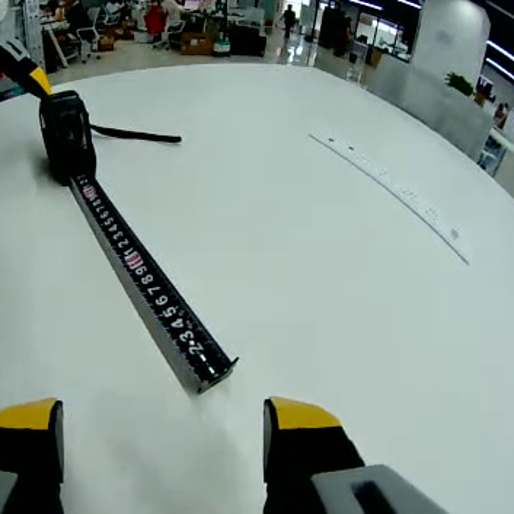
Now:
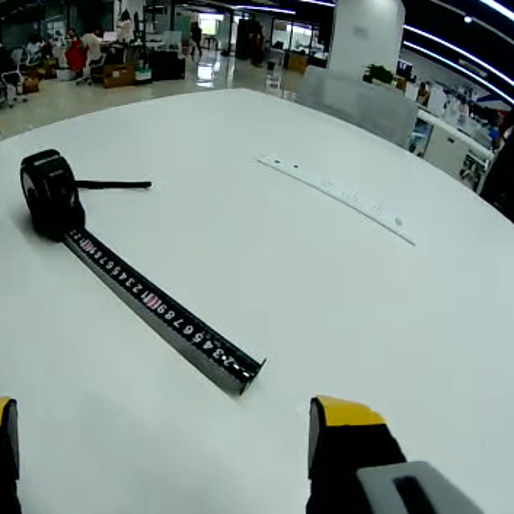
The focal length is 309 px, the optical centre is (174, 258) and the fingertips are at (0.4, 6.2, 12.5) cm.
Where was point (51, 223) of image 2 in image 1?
[60, 165]
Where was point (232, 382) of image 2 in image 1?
[191, 376]
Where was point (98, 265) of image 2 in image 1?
[93, 213]
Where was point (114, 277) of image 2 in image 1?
[104, 228]
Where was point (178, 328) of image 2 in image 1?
[151, 296]
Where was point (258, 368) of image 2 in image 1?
[228, 367]
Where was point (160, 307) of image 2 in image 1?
[140, 269]
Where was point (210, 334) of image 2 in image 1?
[184, 311]
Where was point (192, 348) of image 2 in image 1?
[158, 323]
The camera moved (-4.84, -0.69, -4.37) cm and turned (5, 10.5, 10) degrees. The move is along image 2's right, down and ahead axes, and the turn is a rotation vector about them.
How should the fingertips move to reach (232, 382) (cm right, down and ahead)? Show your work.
Same point in image 1: (191, 376)
Lens distortion: small
With the camera's turn undone = (191, 376) rotated by (-5, -10.5, -10) degrees = (158, 408)
Disparity in x = 158 - 232 = -74 px
Pixels from centre = 158 - 174 = -16 px
Depth = (focal length × move right - pixels from centre × move ahead) / disparity = (309 × (-4.84) - (-16) × (-4.37)) / (-74) = (-1495.56 - 69.92) / (-74) = -1565.48 / (-74) = 21.2 cm
Right of the camera ≈ 4.3 cm
Down from the camera ≈ 9.2 cm
Offset = (right, down, depth) - fingertips = (4.3, 9.2, 21.2) - (0.4, 6.2, 12.5) = (3.9, 3.0, 8.7) cm
Between the fingers? no
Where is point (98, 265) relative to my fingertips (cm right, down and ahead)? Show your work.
Same point in image 1: (93, 213)
Lens distortion: small
With the camera's turn undone = (93, 213) rotated by (-5, -10.5, -10) degrees = (25, 259)
Disparity in x = 25 - 98 = -73 px
Pixels from centre = 25 - 174 = -149 px
Depth = (focal length × move right - pixels from centre × move ahead) / disparity = (309 × (-4.84) - (-149) × (-4.37)) / (-73) = (-1495.56 - 651.13) / (-73) = -2146.69 / (-73) = 29.4 cm
Right of the camera = (x - centre x) × depth / focal length = (98 - 174) × 29.4 / 309 = -7.2 cm
Down from the camera = (y - centre y) × depth / focal length = (265 - 258) × 29.4 / 309 = 0.7 cm
Offset = (right, down, depth) - fingertips = (-7.2, 0.7, 29.4) - (0.4, 6.2, 12.5) = (-7.6, -5.5, 16.9) cm
Between the fingers? no
